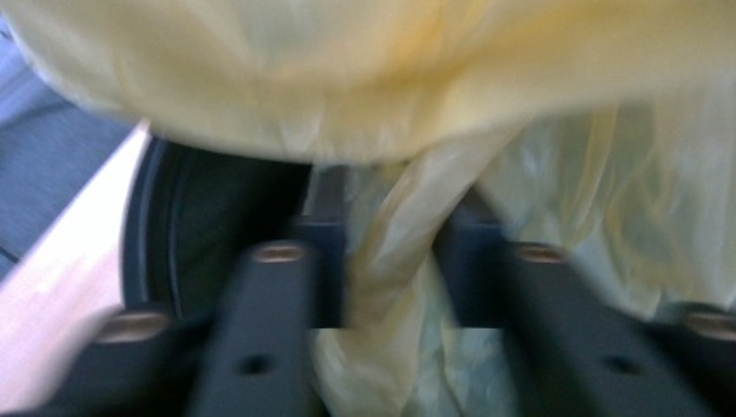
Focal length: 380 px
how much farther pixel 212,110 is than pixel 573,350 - 2.1 inches.
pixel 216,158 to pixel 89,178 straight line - 52.7 inches.
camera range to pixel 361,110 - 4.2 inches.
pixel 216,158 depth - 5.7 inches.
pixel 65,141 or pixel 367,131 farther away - Pixel 65,141.
